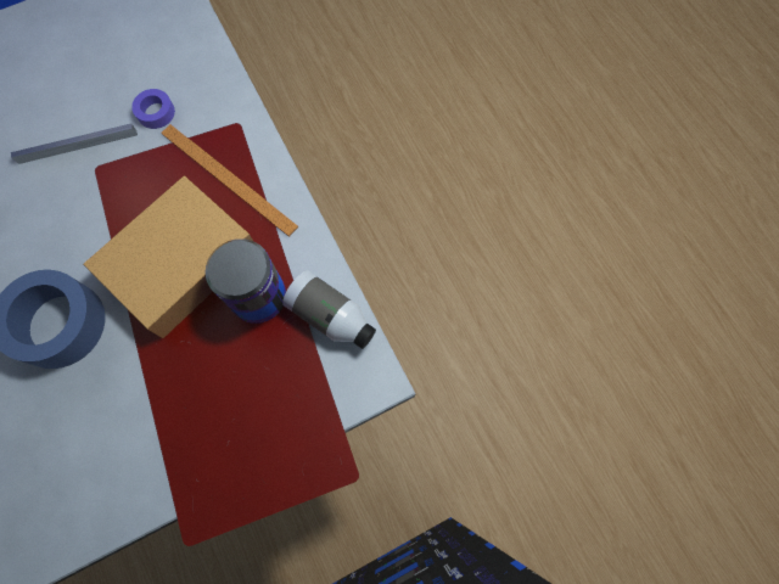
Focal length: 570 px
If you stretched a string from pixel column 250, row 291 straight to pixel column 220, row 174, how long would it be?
9.7 in
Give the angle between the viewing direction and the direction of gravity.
18°
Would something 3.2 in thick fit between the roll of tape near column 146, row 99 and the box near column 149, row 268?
yes
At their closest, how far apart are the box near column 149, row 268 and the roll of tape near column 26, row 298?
0.8 in
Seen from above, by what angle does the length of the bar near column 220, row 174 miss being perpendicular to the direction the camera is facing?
40°
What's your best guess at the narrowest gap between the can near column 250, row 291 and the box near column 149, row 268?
0.5 in
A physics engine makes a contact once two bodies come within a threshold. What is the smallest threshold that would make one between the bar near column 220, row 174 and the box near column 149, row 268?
1.4 in
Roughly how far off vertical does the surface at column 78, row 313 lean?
89°
